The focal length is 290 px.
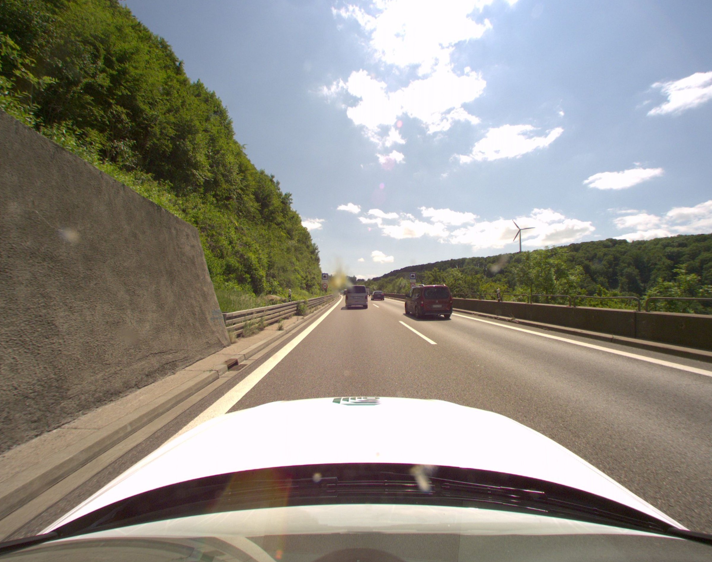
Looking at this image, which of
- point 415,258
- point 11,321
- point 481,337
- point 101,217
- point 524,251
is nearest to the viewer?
point 11,321

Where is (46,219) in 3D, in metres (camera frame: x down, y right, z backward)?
(-0.73, -3.77, -3.47)

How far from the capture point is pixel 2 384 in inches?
103

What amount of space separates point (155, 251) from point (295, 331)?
229 inches

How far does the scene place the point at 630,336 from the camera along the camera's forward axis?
8.12 metres

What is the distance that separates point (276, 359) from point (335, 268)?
1271 inches

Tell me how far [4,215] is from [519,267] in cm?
2888

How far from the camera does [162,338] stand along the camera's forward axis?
194 inches

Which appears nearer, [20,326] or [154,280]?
[20,326]

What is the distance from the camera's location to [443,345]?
307 inches

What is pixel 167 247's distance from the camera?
5.85 metres

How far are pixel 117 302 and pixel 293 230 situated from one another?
44.0 m

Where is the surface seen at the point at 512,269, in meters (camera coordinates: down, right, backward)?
(-0.94, 13.80, -25.76)

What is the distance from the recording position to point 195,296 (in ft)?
20.9

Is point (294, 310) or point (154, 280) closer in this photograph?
point (154, 280)

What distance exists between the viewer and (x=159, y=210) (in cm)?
588

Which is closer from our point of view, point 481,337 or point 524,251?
point 481,337

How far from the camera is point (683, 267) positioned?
1536cm

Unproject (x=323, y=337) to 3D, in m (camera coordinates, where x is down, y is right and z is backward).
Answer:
(1.82, -1.05, -9.21)

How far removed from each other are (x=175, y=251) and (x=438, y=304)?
11.6 m

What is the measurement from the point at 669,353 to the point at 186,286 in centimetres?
1079

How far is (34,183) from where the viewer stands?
11.4 ft

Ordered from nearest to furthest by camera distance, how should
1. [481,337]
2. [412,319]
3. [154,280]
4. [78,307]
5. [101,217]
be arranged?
[78,307] → [101,217] → [154,280] → [481,337] → [412,319]
